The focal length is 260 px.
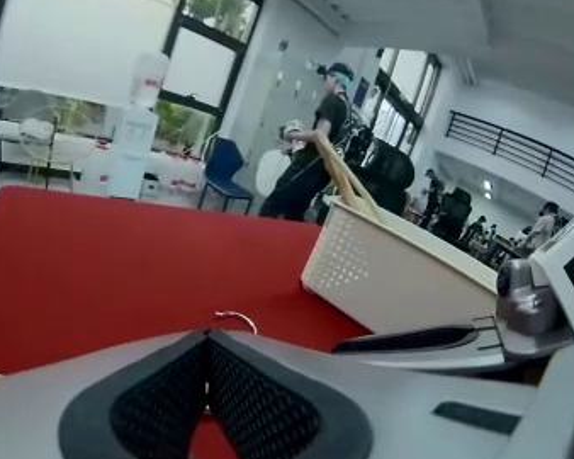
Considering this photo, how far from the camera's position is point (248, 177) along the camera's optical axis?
281.0cm

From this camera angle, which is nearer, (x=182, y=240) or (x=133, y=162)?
(x=182, y=240)

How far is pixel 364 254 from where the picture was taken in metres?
0.36

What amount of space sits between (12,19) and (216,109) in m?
2.46

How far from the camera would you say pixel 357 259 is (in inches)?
14.52

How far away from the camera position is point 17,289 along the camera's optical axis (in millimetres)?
156

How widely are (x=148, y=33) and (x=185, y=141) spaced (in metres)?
1.37

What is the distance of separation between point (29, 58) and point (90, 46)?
62.3 centimetres

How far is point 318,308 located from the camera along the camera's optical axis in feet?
1.29

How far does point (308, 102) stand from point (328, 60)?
110.6 cm

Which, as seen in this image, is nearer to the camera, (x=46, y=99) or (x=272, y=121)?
(x=46, y=99)

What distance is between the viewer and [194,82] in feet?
8.37

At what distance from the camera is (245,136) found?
2.67 m

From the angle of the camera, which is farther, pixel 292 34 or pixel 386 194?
pixel 292 34

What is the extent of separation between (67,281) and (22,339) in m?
0.08

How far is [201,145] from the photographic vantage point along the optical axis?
3.08 metres

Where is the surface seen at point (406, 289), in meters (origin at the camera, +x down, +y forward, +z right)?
(0.080, 0.346, 0.159)

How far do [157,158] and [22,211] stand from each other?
7.524 ft

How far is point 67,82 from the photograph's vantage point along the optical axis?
1.63 metres

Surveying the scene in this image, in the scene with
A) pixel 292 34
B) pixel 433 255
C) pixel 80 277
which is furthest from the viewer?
pixel 292 34

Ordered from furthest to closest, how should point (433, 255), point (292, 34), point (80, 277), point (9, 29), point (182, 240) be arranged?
point (292, 34), point (9, 29), point (182, 240), point (433, 255), point (80, 277)

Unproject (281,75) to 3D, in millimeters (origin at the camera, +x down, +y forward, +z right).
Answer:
(-1575, 2427, 10)

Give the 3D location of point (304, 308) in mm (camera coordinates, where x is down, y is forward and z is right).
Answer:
(113, 378, 28)
